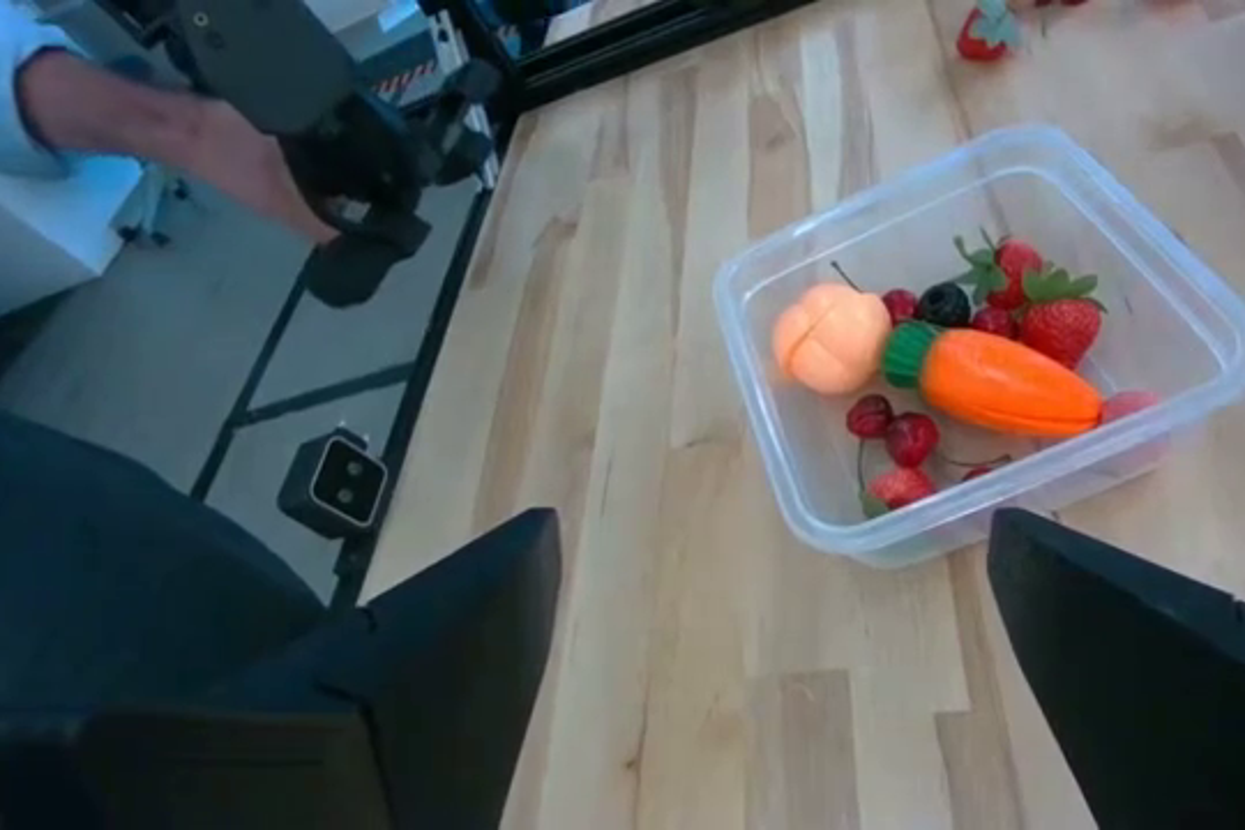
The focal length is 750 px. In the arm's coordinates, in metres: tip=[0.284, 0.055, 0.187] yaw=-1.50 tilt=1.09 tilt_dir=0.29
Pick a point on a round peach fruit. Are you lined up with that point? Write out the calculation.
Round peach fruit: pixel (826, 337)
Spot straight below the gripper: (984, 811)
Error right in the image ≈ -0.025 m
Error up in the image ≈ 0.186 m
Image right, in the arm's axes = (cos(yaw), sin(yaw)) = (cos(-1.50), sin(-1.50)) = (0.071, -0.997)
Image up, in the arm's axes = (-sin(yaw), cos(yaw)) = (0.997, 0.071)
Move = error right × image right + error up × image up = -0.025 × (0.071, -0.997) + 0.186 × (0.997, 0.071) = (0.184, 0.038) m
Target = tip + move = (0.284, 0.055) + (0.184, 0.038) = (0.468, 0.093) m
Length of the move = √(0.184² + 0.038²) = 0.188 m
Lined up (within 0.02 m)? 0.188 ≥ 0.02, so no
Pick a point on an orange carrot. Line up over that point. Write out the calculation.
Orange carrot: pixel (1006, 383)
Spot straight below the gripper: (984, 811)
Error right in the image ≈ 0.043 m
Error up in the image ≈ 0.144 m
Image right, in the arm's axes = (cos(yaw), sin(yaw)) = (cos(-1.50), sin(-1.50)) = (0.071, -0.997)
Image up, in the arm's axes = (-sin(yaw), cos(yaw)) = (0.997, 0.071)
Move = error right × image right + error up × image up = 0.043 × (0.071, -0.997) + 0.144 × (0.997, 0.071) = (0.147, -0.033) m
Target = tip + move = (0.284, 0.055) + (0.147, -0.033) = (0.431, 0.022) m
Length of the move = √(0.147² + (-0.033)²) = 0.151 m
Lined up before the move (within 0.02 m)? 0.151 ≥ 0.02, so no
